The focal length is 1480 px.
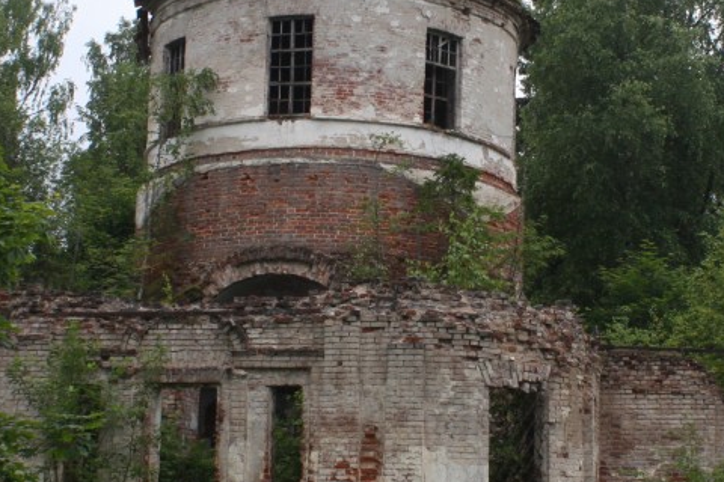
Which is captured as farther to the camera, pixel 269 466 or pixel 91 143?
pixel 91 143

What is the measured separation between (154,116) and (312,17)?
253 cm

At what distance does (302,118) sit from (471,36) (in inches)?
107

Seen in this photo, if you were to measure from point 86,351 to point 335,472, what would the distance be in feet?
10.2

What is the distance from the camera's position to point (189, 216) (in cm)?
1930

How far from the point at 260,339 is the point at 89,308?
6.62ft

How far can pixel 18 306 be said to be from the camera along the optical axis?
16.1m

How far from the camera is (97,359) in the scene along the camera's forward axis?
15765 mm

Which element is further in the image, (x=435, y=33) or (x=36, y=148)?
(x=36, y=148)

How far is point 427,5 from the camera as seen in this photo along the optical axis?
766 inches

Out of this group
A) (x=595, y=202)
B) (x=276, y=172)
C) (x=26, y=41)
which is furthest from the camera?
(x=26, y=41)

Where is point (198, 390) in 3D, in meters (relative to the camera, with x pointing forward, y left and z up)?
(18.24, 1.98, -1.82)

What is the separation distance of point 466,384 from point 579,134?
429 inches

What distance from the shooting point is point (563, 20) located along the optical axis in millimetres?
25667

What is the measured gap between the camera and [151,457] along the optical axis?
15036 millimetres

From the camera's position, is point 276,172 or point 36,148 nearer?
point 276,172

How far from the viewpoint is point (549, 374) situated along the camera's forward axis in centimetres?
1524

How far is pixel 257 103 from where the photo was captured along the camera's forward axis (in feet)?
62.8

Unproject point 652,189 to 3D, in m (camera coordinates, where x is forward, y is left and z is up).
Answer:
(25.50, -5.06, 0.90)

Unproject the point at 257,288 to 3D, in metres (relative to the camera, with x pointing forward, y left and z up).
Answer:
(18.80, 1.31, -0.59)

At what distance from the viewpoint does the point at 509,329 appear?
14.8 metres

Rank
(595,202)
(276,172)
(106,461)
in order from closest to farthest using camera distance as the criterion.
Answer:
(106,461) < (276,172) < (595,202)

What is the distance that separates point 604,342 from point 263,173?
478cm
